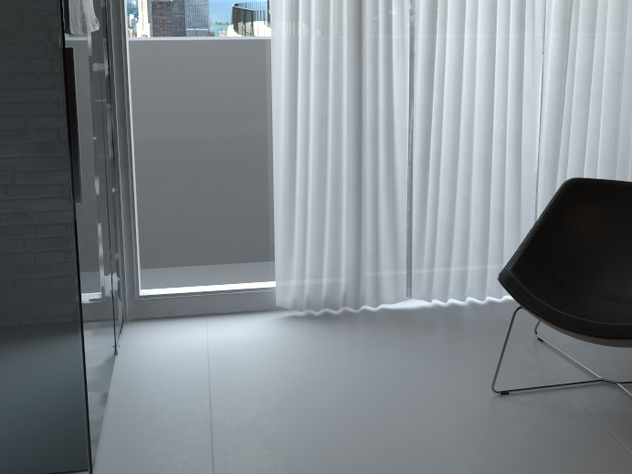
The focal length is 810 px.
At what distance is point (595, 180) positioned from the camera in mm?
3190

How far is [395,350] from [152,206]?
1.22 metres

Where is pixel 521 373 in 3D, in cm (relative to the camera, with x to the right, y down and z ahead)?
(79, 52, 312)

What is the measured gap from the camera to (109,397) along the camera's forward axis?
2989mm

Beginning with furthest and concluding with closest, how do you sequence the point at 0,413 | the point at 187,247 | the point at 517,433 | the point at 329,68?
the point at 187,247 > the point at 329,68 > the point at 517,433 > the point at 0,413

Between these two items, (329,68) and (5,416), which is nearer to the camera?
(5,416)

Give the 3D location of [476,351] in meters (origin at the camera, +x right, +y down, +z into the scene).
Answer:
(0.65, 0.46, 3.31)

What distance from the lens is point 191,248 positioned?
3670mm

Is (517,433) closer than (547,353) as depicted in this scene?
Yes

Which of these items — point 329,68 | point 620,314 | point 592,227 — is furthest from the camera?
point 329,68

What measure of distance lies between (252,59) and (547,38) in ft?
4.32

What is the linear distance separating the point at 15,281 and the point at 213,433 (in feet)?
2.75

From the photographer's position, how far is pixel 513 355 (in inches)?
128

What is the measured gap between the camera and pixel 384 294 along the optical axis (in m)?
3.76

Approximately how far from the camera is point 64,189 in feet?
7.43

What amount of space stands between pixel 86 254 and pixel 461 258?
185cm

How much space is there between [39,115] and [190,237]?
1504 mm

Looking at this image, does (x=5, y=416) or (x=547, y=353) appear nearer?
(x=5, y=416)

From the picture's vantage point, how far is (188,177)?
358 cm

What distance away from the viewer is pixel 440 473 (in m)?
2.50

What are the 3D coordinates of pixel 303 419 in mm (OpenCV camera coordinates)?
(-40, 615, 2818)

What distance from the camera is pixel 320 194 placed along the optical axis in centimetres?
353

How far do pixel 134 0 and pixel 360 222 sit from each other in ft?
4.44
